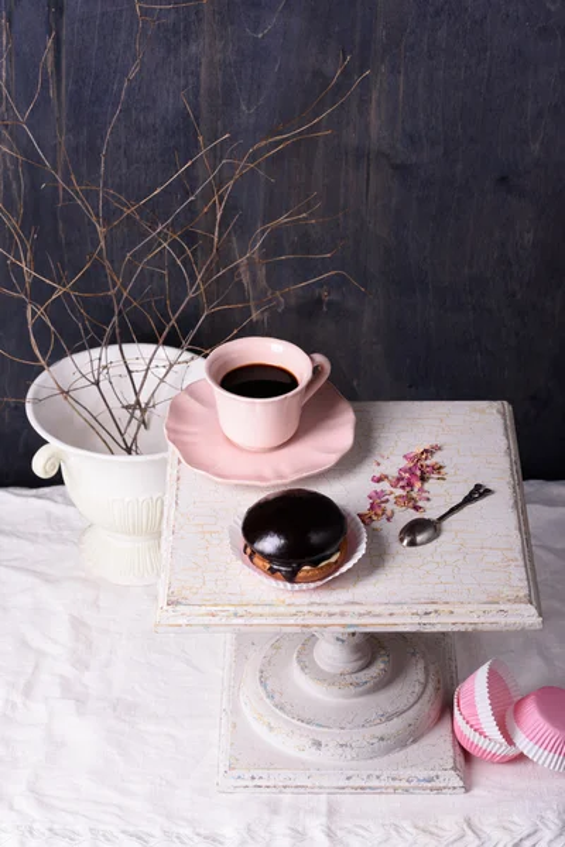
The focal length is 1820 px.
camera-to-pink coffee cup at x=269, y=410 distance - 1.39 m
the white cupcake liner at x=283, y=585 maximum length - 0.10 m
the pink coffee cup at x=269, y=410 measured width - 0.09 m
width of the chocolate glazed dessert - 0.08 m
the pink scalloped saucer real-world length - 0.15 m
